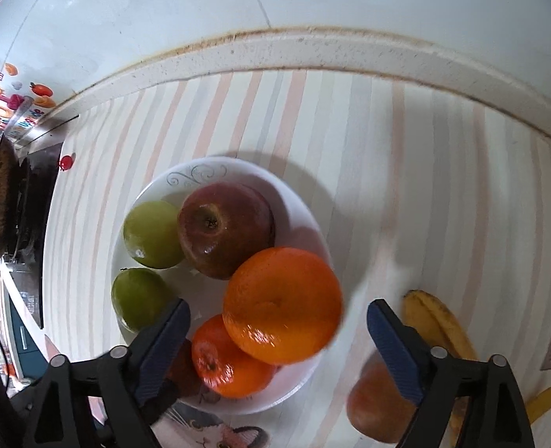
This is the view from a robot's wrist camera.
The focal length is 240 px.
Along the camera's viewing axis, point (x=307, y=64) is 199 millimetres out.
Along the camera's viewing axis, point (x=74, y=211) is 280 millimetres out.
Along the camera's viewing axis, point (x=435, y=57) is 135 millimetres out.
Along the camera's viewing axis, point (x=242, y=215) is 136 millimetres out.
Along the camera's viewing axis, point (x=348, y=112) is 187 millimetres out.
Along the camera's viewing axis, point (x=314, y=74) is 200 millimetres out.
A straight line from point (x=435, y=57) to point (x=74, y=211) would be 483 millimetres long.
